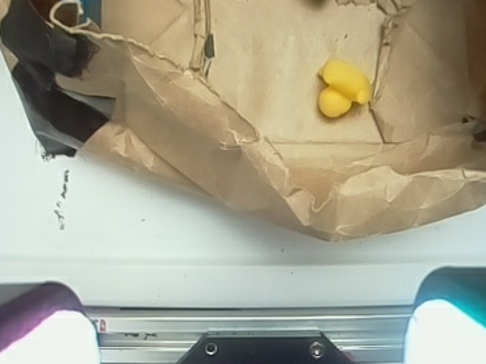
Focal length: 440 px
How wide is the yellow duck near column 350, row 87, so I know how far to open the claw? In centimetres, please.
Somewhere near 2.5 centimetres.
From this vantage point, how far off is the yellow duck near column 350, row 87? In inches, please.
Maybe 9.3 inches.
